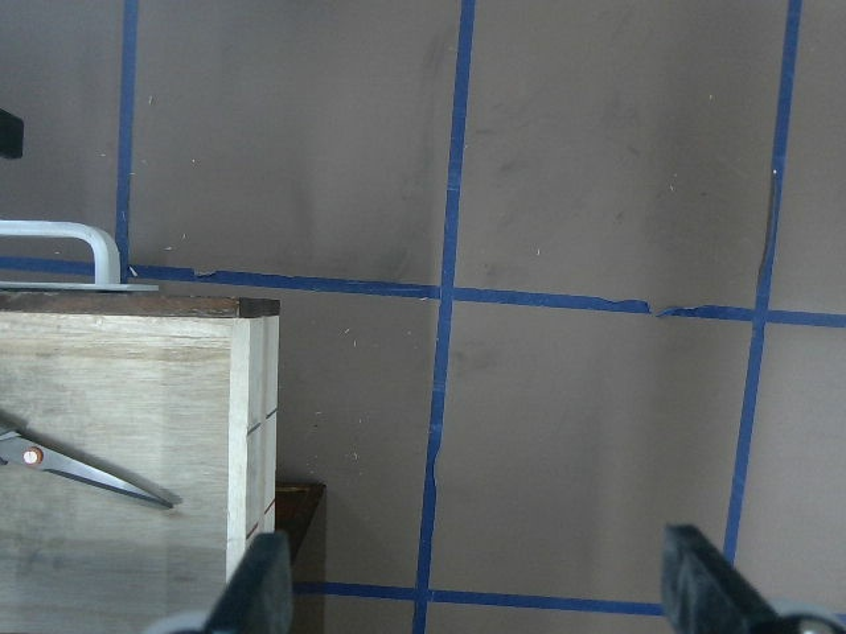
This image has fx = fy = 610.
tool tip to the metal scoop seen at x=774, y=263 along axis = Metal scoop not visible.
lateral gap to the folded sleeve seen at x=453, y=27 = Not in frame.
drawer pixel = x=131, y=424
